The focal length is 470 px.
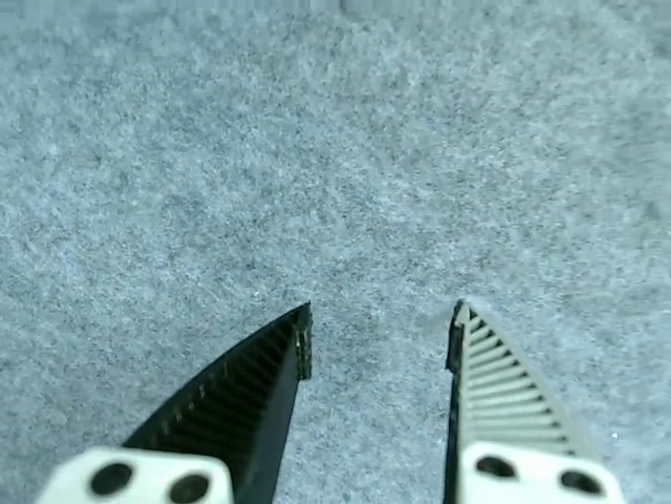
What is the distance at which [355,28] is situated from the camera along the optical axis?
139 millimetres

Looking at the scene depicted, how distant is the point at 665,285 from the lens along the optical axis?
158 mm

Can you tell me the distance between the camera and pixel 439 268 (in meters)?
0.16

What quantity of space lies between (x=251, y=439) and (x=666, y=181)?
0.474 feet

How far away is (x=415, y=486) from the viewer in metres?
0.19

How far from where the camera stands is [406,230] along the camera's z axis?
158mm

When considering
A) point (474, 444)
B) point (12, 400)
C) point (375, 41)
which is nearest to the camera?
point (474, 444)

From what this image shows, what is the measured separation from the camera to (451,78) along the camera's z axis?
0.14m

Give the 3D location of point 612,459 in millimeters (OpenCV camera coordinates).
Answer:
(107, 80, 183)

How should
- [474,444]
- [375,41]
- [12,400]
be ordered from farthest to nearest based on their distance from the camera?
1. [12,400]
2. [375,41]
3. [474,444]

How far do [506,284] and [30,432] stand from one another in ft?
0.65

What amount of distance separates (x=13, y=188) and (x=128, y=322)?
0.195ft

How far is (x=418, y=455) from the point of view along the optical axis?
188 mm

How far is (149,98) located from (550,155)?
0.413 ft

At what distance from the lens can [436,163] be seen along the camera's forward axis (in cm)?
15.0

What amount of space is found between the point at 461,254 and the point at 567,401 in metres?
0.07

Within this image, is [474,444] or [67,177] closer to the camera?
[474,444]

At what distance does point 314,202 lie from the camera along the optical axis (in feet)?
0.51

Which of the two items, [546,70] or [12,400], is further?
[12,400]

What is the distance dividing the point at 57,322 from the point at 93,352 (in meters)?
0.02

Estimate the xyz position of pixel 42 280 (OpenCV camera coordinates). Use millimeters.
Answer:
(-106, 10, 171)

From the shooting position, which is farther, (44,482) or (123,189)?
(44,482)

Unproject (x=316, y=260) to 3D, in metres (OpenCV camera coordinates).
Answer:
(-0.007, 0.003, 0.163)
